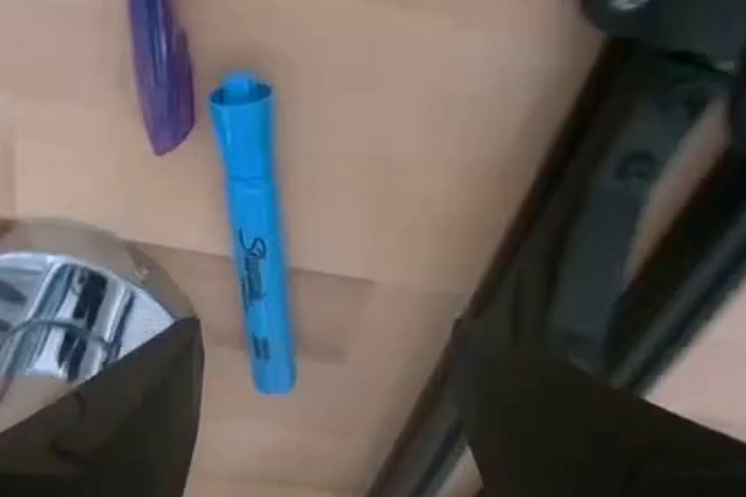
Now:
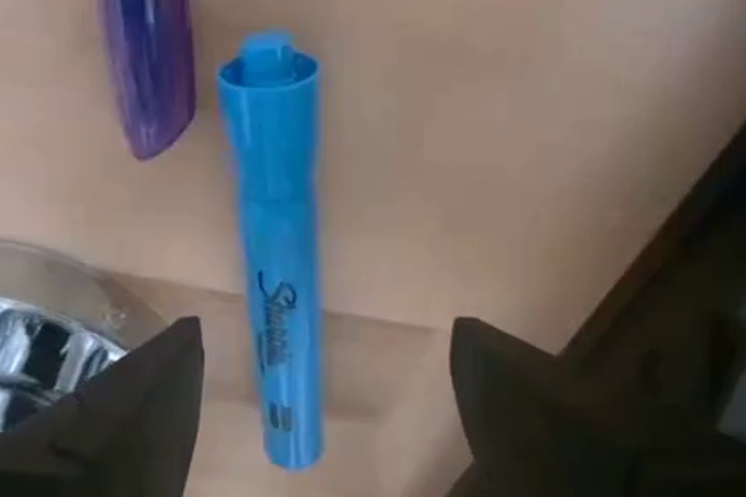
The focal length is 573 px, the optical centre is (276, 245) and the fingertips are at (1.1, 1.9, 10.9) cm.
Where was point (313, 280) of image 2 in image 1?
[279, 241]
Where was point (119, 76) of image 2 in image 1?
[144, 100]
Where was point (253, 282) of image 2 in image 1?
[235, 240]
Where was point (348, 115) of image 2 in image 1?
[299, 126]
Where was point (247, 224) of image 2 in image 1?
[230, 199]
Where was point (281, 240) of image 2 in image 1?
[254, 208]
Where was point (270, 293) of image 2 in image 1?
[248, 246]
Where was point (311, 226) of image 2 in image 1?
[275, 200]
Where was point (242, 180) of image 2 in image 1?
[226, 167]
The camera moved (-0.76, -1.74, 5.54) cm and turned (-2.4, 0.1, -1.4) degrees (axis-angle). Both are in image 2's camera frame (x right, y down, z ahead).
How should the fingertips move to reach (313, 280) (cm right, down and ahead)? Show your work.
Match in image 1: (279, 241)
Lens distortion: small
Corrected for the turn = (279, 241) rotated by (2.4, -0.1, 1.4) degrees = (278, 217)
Disparity in y = 217 - 280 = -63 px
Pixels from centre = 217 - 245 = -28 px
Depth = (focal length × move down - pixels from centre × move ahead) / disparity = (573 × (-1.74) - (-28) × 5.54) / (-63) = (-997.02 - (-155.12)) / (-63) = -841.9 / (-63) = 13.4 cm
Right of the camera = (x - centre x) × depth / focal length = (313 - 276) × 13.4 / 573 = 0.9 cm
Down from the camera = (y - centre y) × depth / focal length = (280 - 245) × 13.4 / 573 = 0.8 cm
From the fingertips = (right, down, depth) - fingertips = (0.9, 0.8, 13.4) - (1.1, 1.9, 10.9) = (-0.2, -1.1, 2.5) cm
Between the fingers? no
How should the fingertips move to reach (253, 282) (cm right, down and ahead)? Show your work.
Match in image 1: (235, 240)
Lens distortion: small
Corrected for the turn = (235, 240) rotated by (2.4, -0.1, 1.4) degrees = (234, 215)
Disparity in y = 215 - 282 = -67 px
Pixels from centre = 215 - 245 = -30 px
Depth = (focal length × move down - pixels from centre × move ahead) / disparity = (573 × (-1.74) - (-30) × 5.54) / (-67) = (-997.02 - (-166.2)) / (-67) = -830.82 / (-67) = 12.4 cm
Right of the camera = (x - centre x) × depth / focal length = (253 - 276) × 12.4 / 573 = -0.5 cm
Down from the camera = (y - centre y) × depth / focal length = (282 - 245) × 12.4 / 573 = 0.8 cm
From the fingertips = (right, down, depth) - fingertips = (-0.5, 0.8, 12.4) - (1.1, 1.9, 10.9) = (-1.6, -1.1, 1.5) cm
Between the fingers? no
